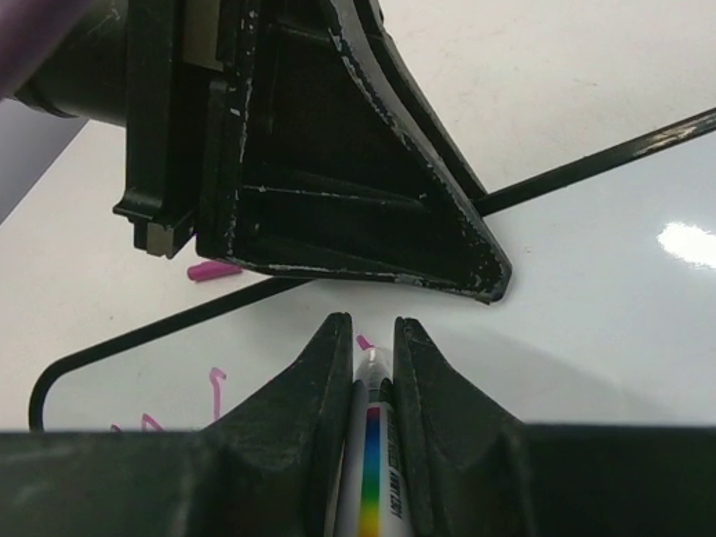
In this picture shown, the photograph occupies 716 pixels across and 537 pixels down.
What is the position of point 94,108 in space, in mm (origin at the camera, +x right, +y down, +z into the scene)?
(-69, -42, 159)

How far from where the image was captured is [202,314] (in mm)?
202

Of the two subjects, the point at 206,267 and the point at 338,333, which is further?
the point at 206,267

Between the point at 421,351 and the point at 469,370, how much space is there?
0.236 feet

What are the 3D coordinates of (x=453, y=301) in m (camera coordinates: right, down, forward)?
(0.029, 0.010, 0.181)

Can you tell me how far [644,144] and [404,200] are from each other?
0.069m

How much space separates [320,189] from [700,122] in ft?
0.345

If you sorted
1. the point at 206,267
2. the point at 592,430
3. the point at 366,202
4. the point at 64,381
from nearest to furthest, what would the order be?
the point at 592,430 → the point at 366,202 → the point at 64,381 → the point at 206,267

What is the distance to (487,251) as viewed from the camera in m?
0.167

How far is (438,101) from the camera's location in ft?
1.410

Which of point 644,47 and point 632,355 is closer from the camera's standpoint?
point 632,355

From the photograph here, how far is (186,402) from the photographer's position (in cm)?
20.6

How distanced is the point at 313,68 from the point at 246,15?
21mm

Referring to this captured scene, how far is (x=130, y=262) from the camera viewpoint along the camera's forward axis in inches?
19.05

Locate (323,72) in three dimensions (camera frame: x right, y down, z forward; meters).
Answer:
(-0.008, -0.047, 0.145)

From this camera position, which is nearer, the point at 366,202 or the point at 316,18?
the point at 316,18

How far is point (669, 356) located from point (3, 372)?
1.623 feet

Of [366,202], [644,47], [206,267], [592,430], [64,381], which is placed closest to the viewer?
[592,430]

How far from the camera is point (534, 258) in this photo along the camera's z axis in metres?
0.174

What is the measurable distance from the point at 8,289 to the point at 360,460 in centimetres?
53.2

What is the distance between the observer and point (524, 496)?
0.031 m

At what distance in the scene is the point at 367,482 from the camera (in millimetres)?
85

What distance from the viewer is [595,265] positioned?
0.557ft
